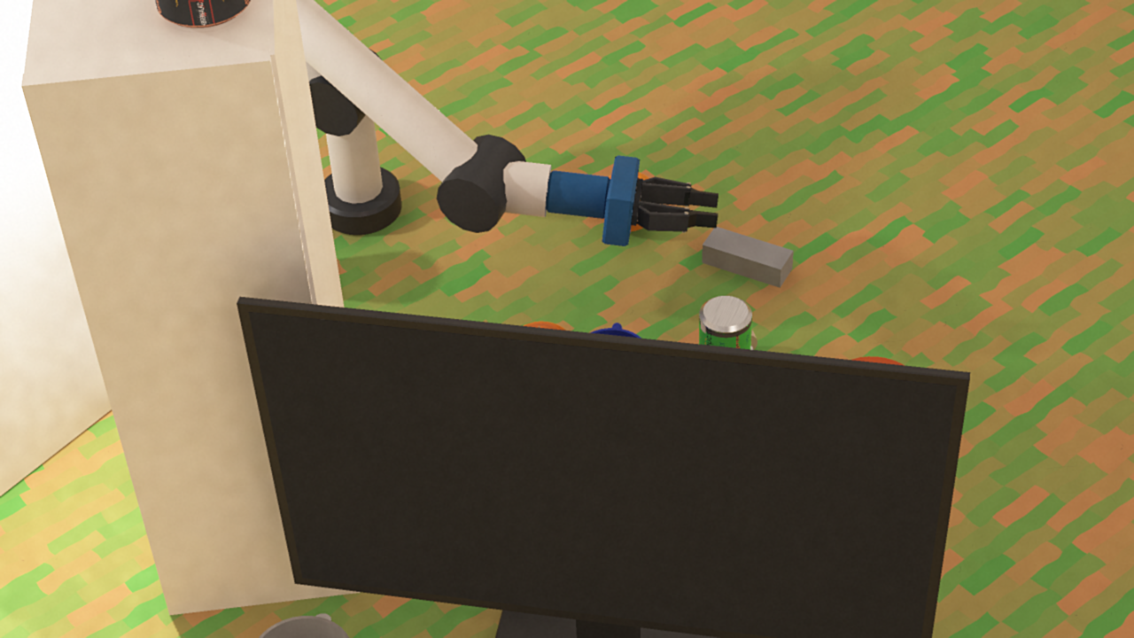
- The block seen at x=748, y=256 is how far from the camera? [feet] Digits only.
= 7.3
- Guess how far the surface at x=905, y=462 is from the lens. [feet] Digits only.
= 5.2
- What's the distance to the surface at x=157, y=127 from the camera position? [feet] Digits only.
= 5.0
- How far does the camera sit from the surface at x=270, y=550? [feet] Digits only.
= 6.2
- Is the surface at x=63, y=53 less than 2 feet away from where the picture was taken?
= no
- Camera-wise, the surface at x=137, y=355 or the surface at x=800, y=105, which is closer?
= surface at x=137, y=355
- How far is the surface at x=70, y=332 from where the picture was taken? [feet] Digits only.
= 6.6
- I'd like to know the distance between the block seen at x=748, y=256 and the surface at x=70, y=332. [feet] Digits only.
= 2.4
